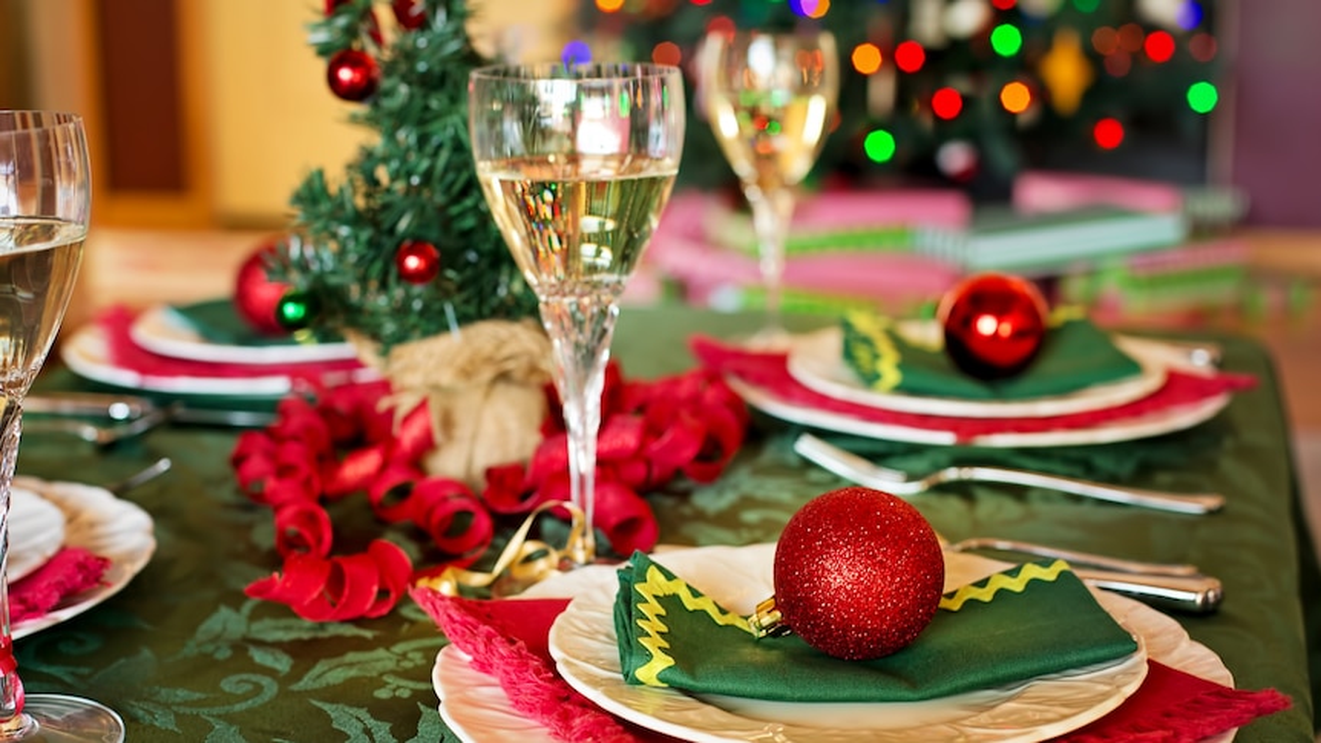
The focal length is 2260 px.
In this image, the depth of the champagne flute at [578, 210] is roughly 0.97 meters.
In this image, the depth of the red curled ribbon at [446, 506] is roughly 1.05 meters.
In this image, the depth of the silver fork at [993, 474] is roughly 1.12 meters.
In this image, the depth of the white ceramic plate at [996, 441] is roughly 1.16 meters.
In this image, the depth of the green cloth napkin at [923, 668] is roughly 0.85 meters.
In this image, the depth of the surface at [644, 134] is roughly 0.97 meters.
